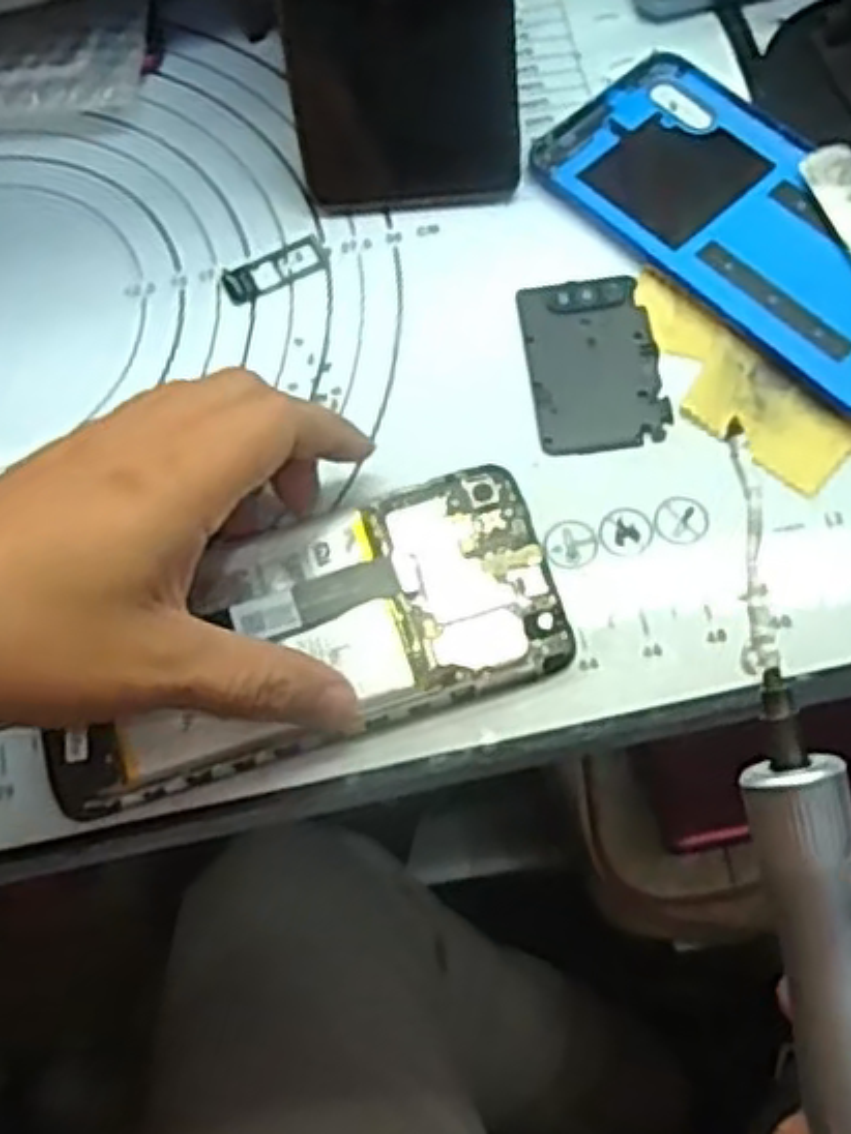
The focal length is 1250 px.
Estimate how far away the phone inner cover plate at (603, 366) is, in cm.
42.2
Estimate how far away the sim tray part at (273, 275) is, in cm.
44.5
